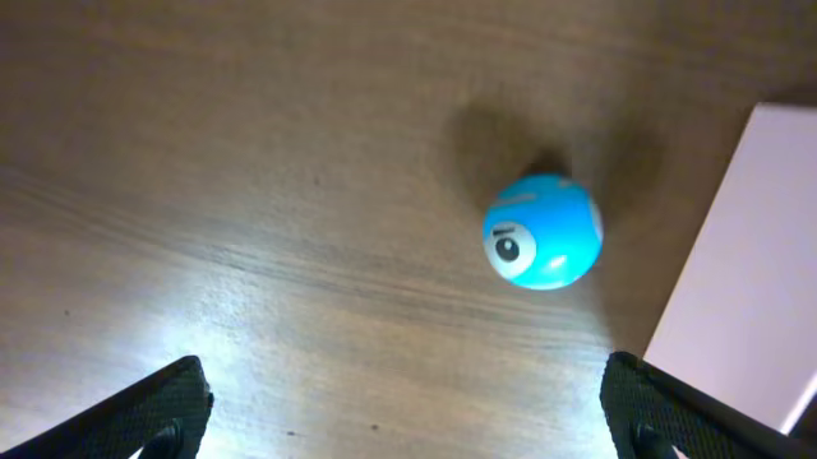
Operator: How far apart sideways are the gripper tips and the blue face ball, and in what direction?
A) right: 63 millimeters
B) left: 63 millimeters
Robot: A)
Operator: Along the gripper's forward direction, how far do the fingertips have left to the blue face ball?
A) 105 millimeters
B) 67 millimeters
C) 43 millimeters
Robot: A)
